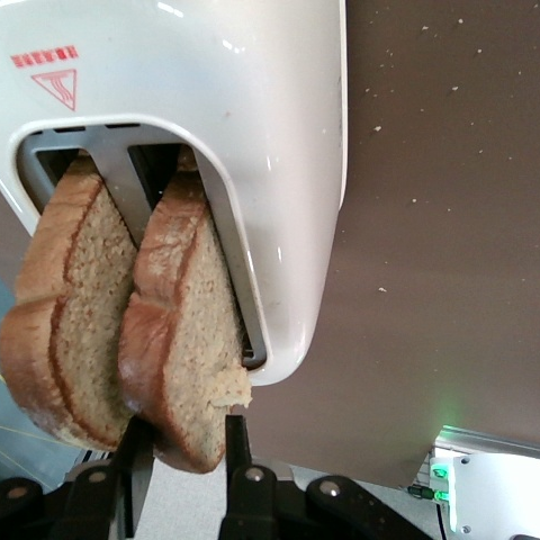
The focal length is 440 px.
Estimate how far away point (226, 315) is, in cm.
18.3
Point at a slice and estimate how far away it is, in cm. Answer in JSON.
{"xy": [183, 377], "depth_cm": 14.7}
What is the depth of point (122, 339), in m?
0.142
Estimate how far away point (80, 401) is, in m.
0.151
